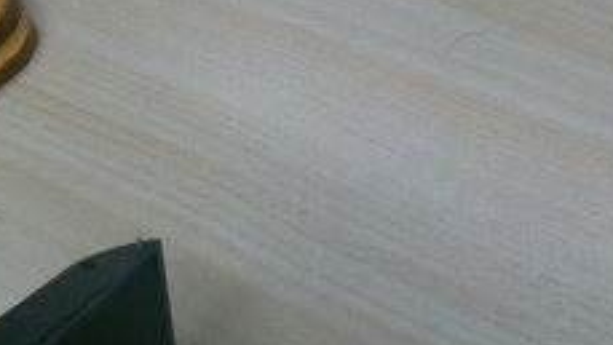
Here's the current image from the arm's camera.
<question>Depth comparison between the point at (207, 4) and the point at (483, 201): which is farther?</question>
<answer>The point at (207, 4) is farther.</answer>
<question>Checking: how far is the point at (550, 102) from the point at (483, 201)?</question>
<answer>Best guess: 2.9 centimetres.</answer>
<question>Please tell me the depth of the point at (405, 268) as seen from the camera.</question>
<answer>Roughly 10.4 centimetres from the viewpoint.</answer>
